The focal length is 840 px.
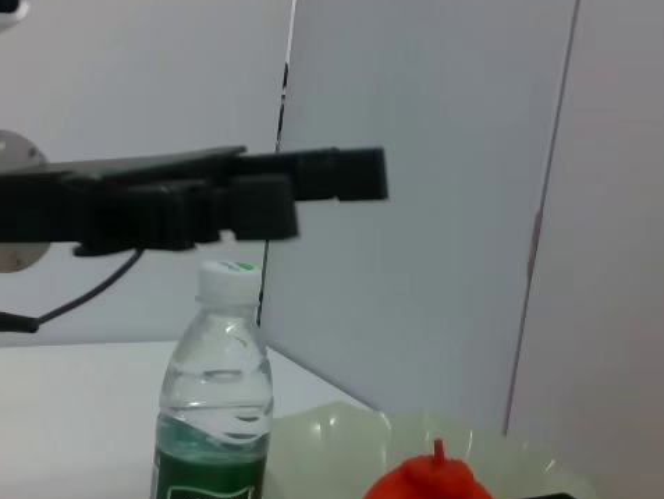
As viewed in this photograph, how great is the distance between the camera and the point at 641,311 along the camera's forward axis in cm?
54.9

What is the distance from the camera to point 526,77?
25.02 inches

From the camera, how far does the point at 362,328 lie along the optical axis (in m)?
0.803

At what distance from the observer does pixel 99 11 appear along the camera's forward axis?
0.815 meters

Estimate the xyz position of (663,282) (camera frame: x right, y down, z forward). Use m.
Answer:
(0.207, 0.021, 0.536)

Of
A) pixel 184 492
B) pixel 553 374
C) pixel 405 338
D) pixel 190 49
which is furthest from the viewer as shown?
pixel 190 49

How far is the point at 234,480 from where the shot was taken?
0.424 m

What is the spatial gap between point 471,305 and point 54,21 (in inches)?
18.47

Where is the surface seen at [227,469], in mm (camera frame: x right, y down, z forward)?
(-52, 110, 422)

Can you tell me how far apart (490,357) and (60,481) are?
327mm

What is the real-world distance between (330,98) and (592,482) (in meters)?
0.454

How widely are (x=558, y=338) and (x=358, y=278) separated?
0.250 meters

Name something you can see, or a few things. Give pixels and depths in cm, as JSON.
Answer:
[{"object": "fruit plate", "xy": [336, 431], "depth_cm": 59.2}, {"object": "bottle", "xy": [209, 445], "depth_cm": 41.9}]

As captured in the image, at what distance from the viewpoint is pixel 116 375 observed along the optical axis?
78.2cm

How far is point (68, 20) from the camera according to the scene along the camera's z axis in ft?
2.633

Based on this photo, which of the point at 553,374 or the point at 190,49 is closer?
the point at 553,374

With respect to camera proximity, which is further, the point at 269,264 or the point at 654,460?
the point at 269,264

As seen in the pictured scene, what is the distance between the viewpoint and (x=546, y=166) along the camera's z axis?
2.026ft
